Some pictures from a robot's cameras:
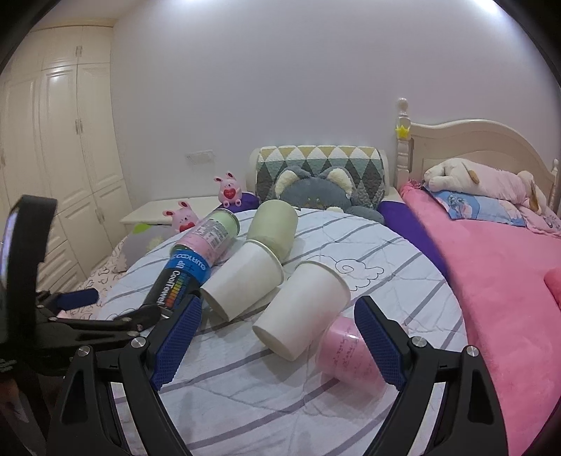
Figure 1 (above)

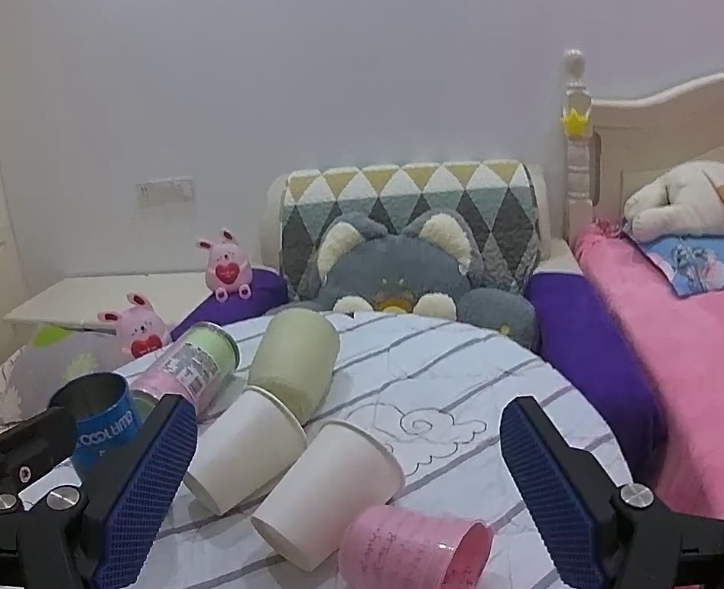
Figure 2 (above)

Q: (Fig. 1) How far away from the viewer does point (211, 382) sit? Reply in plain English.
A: Point (211, 382) is at a depth of 169 millimeters.
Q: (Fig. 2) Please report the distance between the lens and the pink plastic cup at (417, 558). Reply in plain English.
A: The pink plastic cup at (417, 558) appears at a camera distance of 211 millimeters.
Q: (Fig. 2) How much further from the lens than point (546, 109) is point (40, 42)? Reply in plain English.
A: From the camera, point (40, 42) is more distant than point (546, 109) by 187 millimeters.
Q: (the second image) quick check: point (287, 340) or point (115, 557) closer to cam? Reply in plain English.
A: Of point (287, 340) and point (115, 557), the shallower in depth is point (115, 557).
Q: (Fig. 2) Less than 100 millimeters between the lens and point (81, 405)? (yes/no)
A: no
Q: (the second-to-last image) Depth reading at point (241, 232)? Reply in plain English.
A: Point (241, 232) sits 431 millimeters from the camera.
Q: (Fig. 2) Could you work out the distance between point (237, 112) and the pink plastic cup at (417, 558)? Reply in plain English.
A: From point (237, 112) to the pink plastic cup at (417, 558) it is 1355 millimeters.
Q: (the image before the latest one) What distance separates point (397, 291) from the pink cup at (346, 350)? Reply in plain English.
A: A straight line from point (397, 291) to the pink cup at (346, 350) would be 151 millimeters long.
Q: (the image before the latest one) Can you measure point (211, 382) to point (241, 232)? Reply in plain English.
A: Measured point to point, point (211, 382) and point (241, 232) are 303 millimeters apart.
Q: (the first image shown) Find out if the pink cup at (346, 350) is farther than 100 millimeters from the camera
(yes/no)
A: yes
